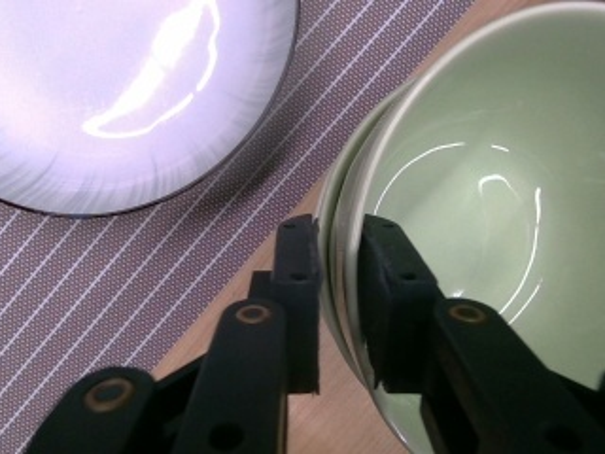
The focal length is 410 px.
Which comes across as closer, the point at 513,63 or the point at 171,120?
the point at 513,63

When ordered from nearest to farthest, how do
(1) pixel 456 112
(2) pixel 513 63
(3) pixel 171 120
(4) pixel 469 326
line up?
(4) pixel 469 326, (2) pixel 513 63, (1) pixel 456 112, (3) pixel 171 120

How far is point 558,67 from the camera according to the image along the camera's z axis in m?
0.126

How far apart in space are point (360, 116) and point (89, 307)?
164mm

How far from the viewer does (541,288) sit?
0.181 meters

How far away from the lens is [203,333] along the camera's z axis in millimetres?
196

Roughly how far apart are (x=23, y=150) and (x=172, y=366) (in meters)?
0.124

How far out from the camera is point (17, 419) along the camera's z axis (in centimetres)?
18.4

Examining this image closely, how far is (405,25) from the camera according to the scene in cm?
22.3

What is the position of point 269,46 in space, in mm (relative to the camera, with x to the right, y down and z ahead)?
(-16, -89, 202)

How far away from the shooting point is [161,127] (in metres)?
0.199

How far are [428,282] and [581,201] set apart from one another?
0.132 meters

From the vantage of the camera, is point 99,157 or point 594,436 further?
point 99,157

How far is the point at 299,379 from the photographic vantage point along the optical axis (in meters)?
0.079

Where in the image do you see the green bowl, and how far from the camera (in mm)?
(535, 190), 177 mm

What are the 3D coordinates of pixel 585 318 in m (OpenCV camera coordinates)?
(0.116, 0.038, 0.169)

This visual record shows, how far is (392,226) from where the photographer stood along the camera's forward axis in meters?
0.103

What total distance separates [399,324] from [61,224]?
0.178 m
